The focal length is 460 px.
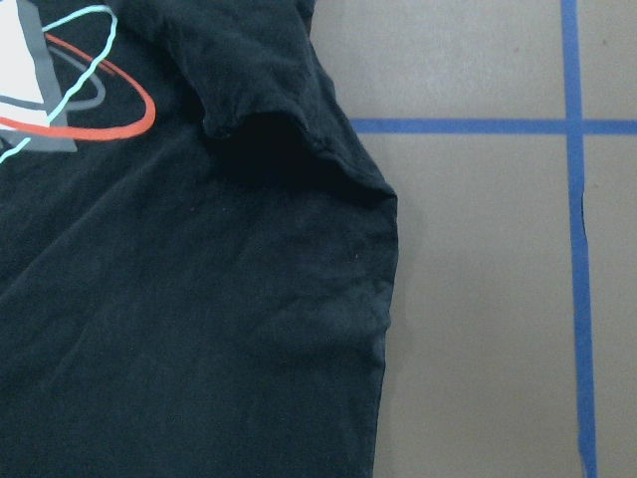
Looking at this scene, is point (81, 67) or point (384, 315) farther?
point (81, 67)

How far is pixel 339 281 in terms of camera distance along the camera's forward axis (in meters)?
0.272

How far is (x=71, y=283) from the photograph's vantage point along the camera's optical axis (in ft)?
0.915

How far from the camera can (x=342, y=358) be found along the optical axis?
0.870 ft

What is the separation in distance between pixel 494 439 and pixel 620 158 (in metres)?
0.184

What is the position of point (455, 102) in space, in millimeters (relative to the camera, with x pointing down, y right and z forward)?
(-85, 85, 290)

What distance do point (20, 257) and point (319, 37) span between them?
235 millimetres

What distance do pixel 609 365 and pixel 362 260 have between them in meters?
0.153

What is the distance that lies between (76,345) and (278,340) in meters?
0.122

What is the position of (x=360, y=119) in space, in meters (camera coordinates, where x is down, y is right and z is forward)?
(-0.074, 0.026, 0.292)

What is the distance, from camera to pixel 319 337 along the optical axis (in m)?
0.266

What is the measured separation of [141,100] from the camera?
295 millimetres

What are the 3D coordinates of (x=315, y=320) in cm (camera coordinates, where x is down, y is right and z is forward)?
(4.8, -0.3, 26.7)

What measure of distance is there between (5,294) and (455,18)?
1.088ft

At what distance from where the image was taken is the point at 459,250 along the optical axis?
0.277 meters

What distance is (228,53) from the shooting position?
27.4cm

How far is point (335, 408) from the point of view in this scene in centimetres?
26.2

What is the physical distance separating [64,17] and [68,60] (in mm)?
31

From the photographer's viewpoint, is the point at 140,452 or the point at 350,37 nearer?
the point at 140,452

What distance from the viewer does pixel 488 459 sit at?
25.9 centimetres
